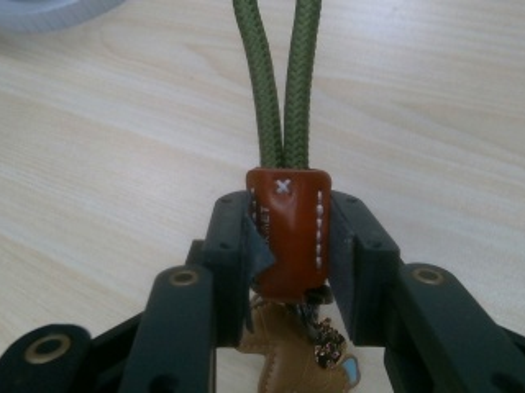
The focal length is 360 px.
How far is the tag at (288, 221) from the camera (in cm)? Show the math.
Actual size ≈ 3.4 cm
Endpoints: (288, 169), (288, 302)
Size in pixels = 302 - 169 = 133 px
Depth = focal length * actual size / size in pixels = 360 * 3.4 / 133 = 9.2 cm
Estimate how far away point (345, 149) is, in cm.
18.3
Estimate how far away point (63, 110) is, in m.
0.22
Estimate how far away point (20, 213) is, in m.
0.20
